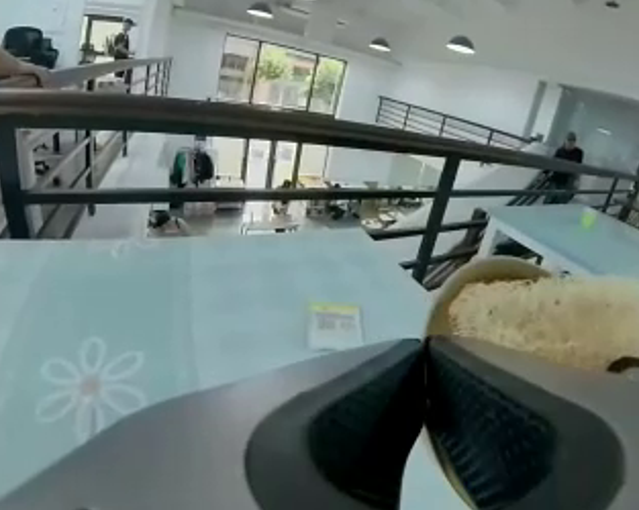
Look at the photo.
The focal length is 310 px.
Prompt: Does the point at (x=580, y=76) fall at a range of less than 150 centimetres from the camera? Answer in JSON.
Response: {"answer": false}

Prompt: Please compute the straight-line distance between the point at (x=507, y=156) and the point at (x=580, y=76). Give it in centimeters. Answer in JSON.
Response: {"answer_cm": 446.9}

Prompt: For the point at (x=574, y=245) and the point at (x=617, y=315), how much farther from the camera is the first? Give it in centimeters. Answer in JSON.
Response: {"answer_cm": 89.5}

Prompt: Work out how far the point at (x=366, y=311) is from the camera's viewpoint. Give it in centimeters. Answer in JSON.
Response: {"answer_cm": 57.4}

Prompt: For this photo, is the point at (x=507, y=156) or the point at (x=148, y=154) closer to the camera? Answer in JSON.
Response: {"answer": "point at (x=507, y=156)"}

